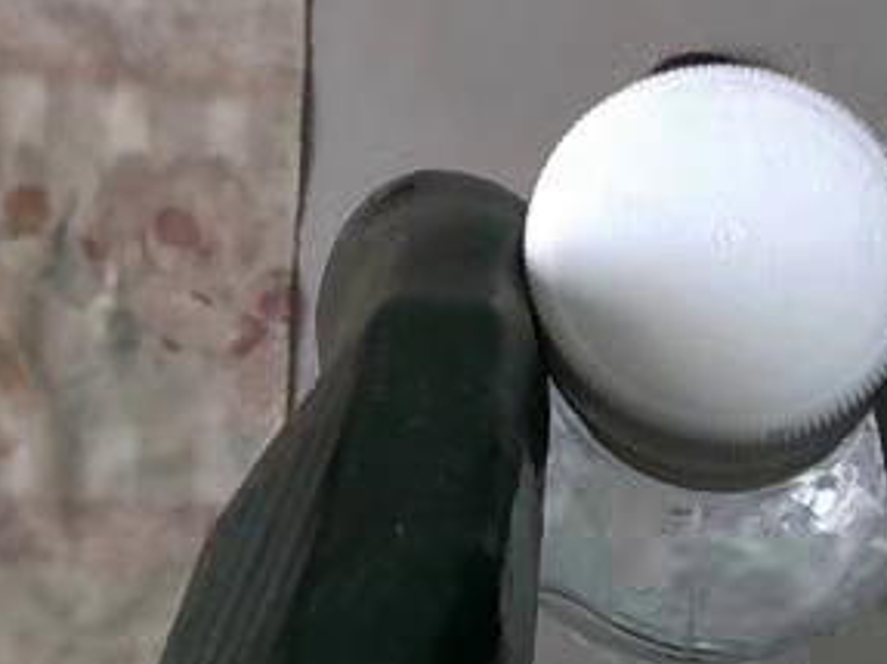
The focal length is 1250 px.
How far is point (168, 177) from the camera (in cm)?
62.7
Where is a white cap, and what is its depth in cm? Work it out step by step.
Pixel: (724, 251)
Edges: (602, 440), (830, 98)
Apparent size = √((830 − 602)² + (440 − 98)²) = 411 px
Actual size ≈ 2.8 cm
Depth = focal length × actual size / apparent size = 1250 × 2.8 / 411 = 8.5 cm
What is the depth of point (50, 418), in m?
0.631
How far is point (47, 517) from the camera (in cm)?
63.4
